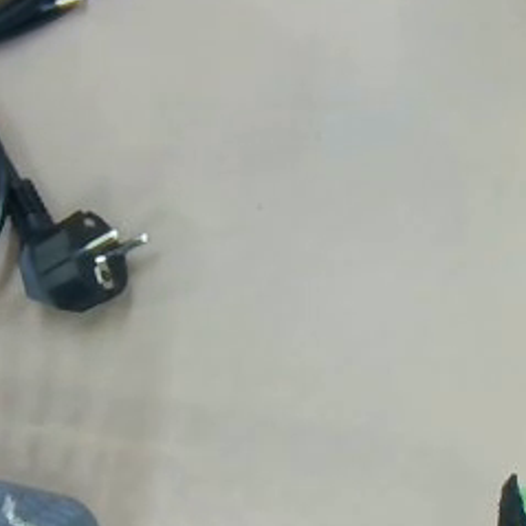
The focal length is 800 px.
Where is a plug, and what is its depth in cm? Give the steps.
Location: (73, 265)
Edge pixels: (41, 303), (81, 213)
Apparent size = √((81 - 41)² + (303 - 213)²) = 98 px
Real size ≈ 3.9 cm
Distance = focal length × real size / apparent size = 800 × 3.9 / 98 = 31.8 cm
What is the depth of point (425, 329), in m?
0.319
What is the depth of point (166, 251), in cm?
32.8
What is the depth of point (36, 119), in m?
0.332
